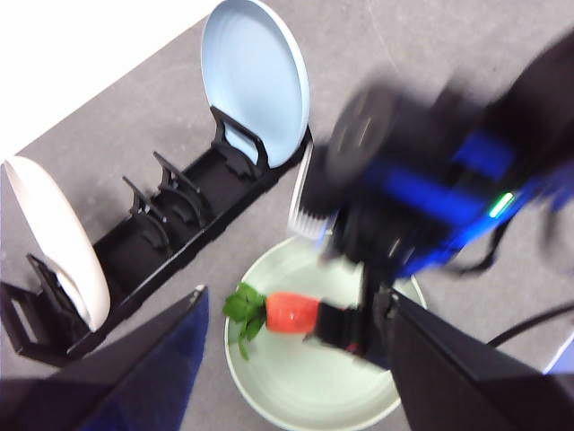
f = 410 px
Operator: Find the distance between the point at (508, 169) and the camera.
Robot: 19.2 cm
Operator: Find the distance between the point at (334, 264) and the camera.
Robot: 44.9 cm
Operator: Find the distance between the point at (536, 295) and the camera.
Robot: 39.0 cm
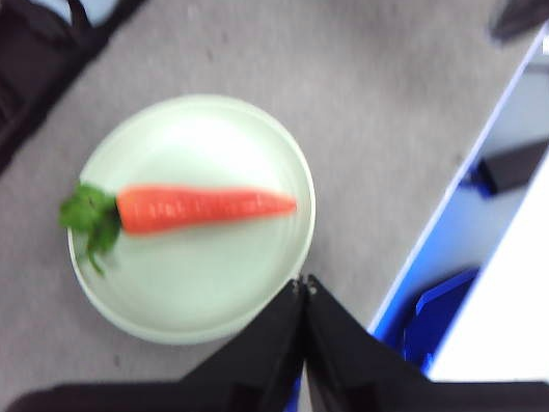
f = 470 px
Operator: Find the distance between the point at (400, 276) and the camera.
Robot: 37.0 cm
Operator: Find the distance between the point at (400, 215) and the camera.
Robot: 38.4 cm
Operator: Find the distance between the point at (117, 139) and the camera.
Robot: 41.3 cm
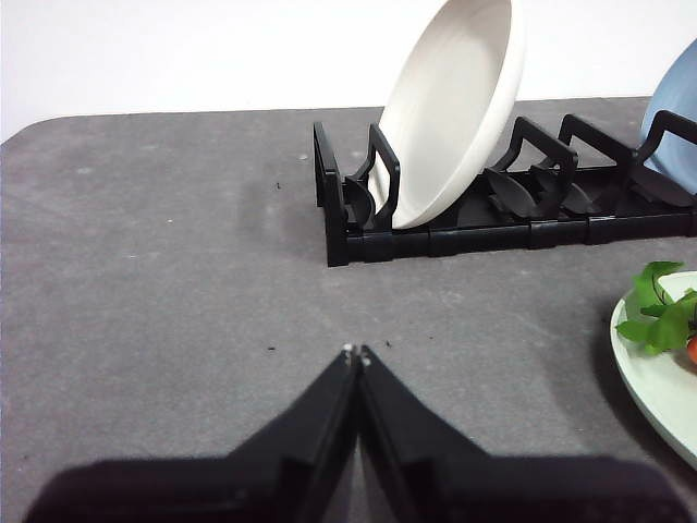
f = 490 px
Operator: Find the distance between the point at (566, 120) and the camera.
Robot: 46.3 cm
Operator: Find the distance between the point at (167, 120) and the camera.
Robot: 68.0 cm
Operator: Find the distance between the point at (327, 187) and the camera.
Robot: 34.5 cm
